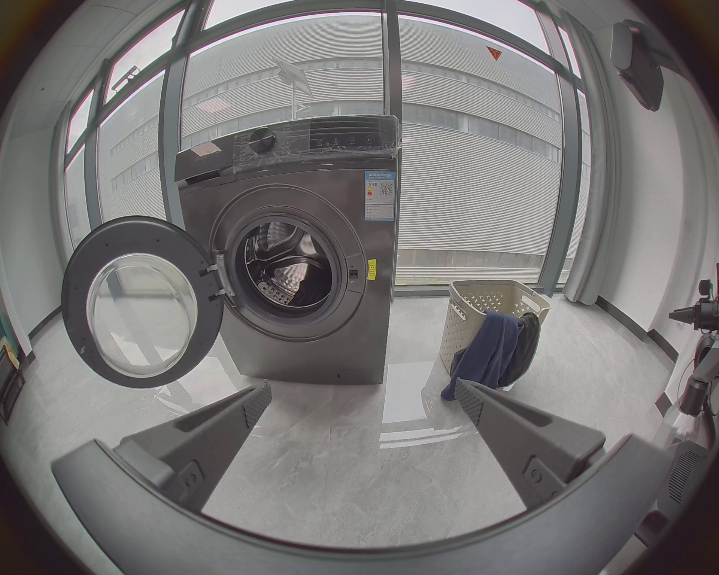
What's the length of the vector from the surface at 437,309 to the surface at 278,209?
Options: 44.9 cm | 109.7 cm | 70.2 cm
109.7 cm
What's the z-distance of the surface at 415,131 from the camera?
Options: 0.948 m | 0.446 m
0.948 m
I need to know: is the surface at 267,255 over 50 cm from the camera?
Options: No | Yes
Yes
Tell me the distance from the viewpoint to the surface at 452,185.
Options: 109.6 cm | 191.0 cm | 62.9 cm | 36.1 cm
109.6 cm
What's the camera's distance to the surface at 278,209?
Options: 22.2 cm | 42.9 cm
42.9 cm
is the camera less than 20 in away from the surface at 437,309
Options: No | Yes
No
